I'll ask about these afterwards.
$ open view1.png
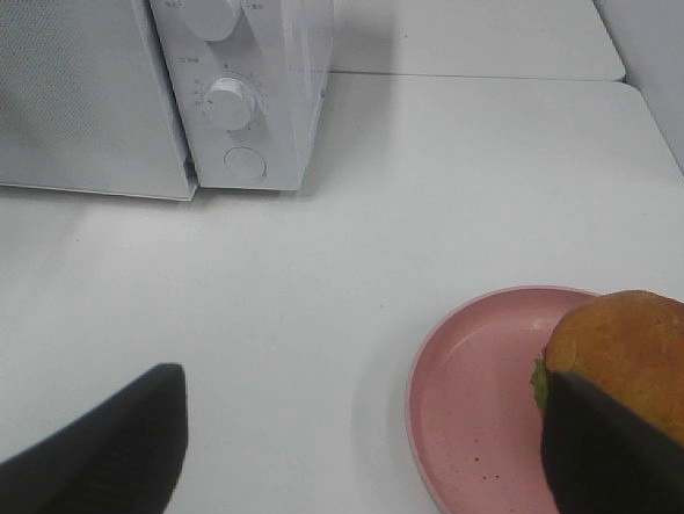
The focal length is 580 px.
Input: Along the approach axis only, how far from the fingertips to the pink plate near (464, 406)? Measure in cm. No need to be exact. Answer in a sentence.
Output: In the gripper's forward direction, the gap from the tips to the pink plate near (464, 406) measures 22 cm.
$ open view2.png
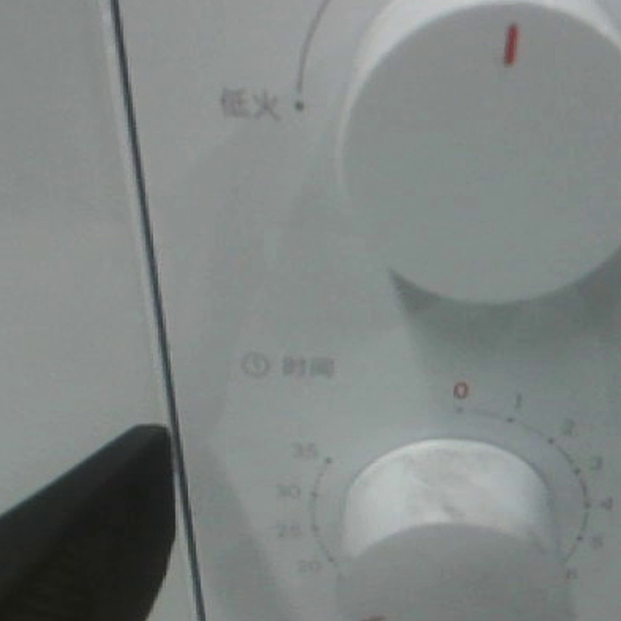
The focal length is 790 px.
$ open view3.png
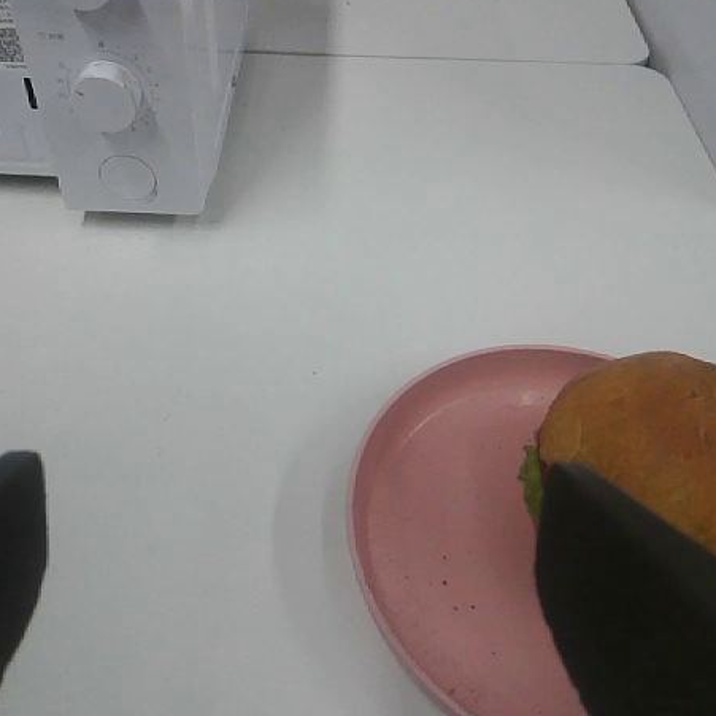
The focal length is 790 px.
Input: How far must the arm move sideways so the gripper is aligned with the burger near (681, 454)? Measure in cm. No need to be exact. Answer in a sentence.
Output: Seen from the wrist camera, the burger near (681, 454) is offset from the fingertips by 14 cm right.
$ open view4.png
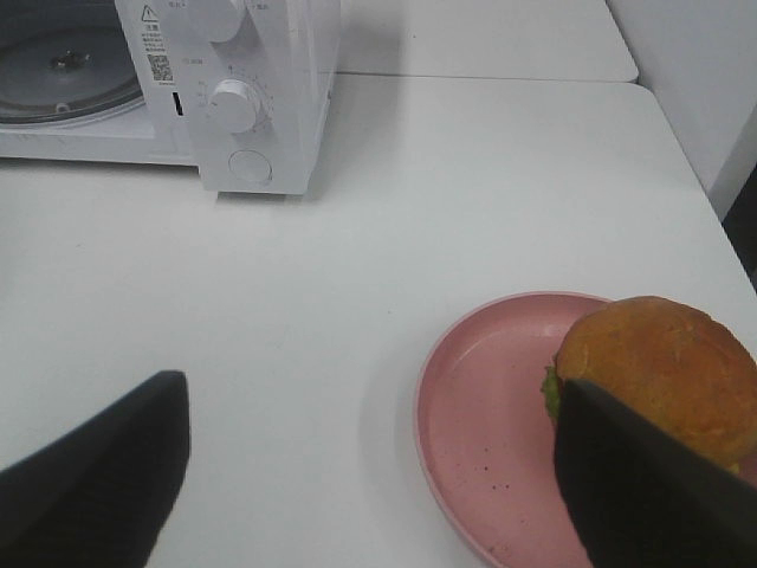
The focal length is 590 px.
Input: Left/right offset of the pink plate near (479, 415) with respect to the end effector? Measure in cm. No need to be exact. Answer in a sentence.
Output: Measured left/right from the fingertips, the pink plate near (479, 415) sits 7 cm right.
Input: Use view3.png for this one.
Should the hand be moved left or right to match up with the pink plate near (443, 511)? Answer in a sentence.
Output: To line up with the pink plate near (443, 511), the gripper must shift right.
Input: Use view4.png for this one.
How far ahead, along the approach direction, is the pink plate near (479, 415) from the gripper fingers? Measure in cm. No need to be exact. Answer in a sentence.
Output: The fingertips would draw level with the pink plate near (479, 415) after a forward move of 22 cm.
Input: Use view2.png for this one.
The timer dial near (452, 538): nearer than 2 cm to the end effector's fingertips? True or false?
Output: True
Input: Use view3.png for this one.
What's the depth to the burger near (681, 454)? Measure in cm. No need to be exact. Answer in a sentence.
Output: The camera is separated from the burger near (681, 454) by 29 cm.
